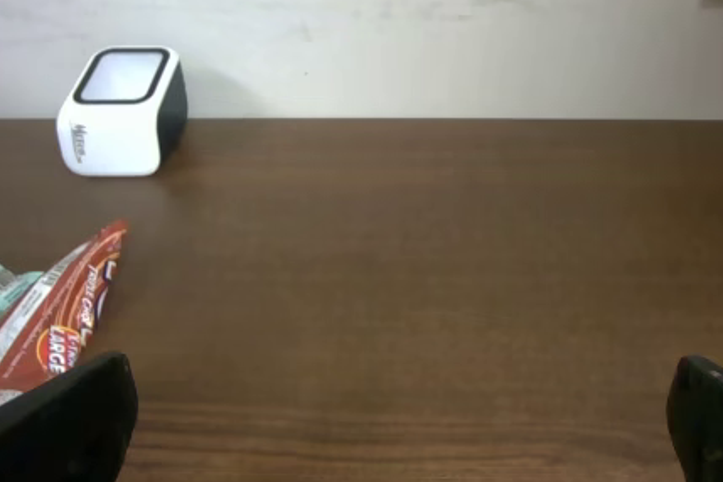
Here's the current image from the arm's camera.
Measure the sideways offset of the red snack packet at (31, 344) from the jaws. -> 0.205 m left, approximately.
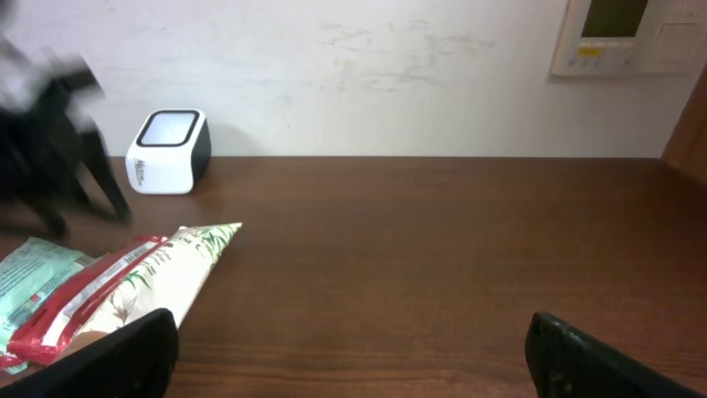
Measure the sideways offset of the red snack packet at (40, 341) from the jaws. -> 0.234 m left, approximately.
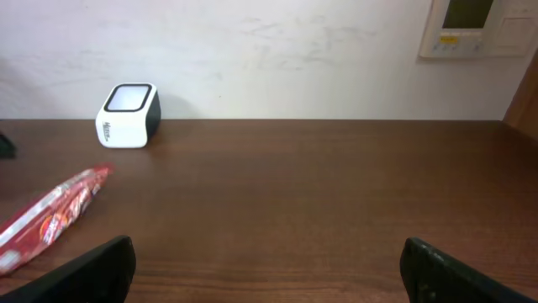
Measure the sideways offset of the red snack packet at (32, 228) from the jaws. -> 0.256 m left, approximately.
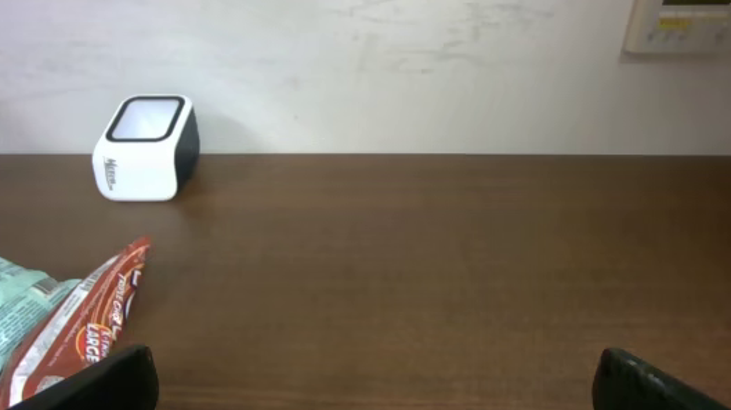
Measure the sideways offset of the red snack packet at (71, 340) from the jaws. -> 0.204 m left, approximately.
